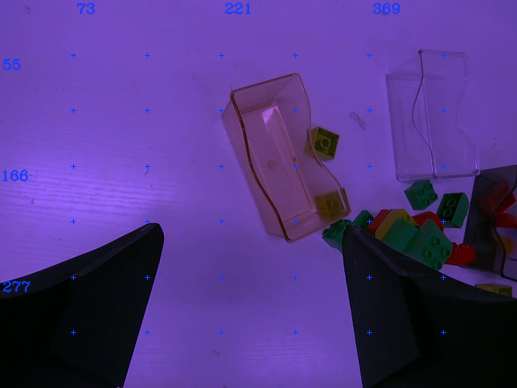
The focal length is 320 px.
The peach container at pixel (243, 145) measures 85 millimeters across.
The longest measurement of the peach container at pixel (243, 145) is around 180 millimeters.
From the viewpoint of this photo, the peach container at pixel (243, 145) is 347 millimeters away.
